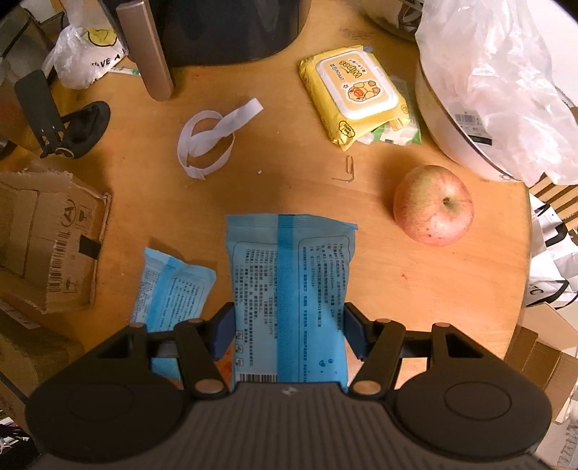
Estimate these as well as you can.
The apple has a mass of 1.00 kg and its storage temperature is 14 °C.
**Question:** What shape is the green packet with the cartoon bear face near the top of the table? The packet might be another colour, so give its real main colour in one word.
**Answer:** Yellow

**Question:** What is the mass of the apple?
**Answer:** The apple has a mass of 1.00 kg.

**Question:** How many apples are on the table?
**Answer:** There is one apple on the table.

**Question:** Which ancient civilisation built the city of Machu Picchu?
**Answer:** The Inca

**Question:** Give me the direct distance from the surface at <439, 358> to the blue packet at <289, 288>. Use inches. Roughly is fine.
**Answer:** 3 inches

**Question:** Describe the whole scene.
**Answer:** A wooden tabletop is seen from above, with a dark gripper reaching in from the bottom around a blue packet. A second blue packet, a yellow packet, a reddish apple and a strip of white material also lie on the table. Cardboard and clear plastic bags can be seen around the edges.

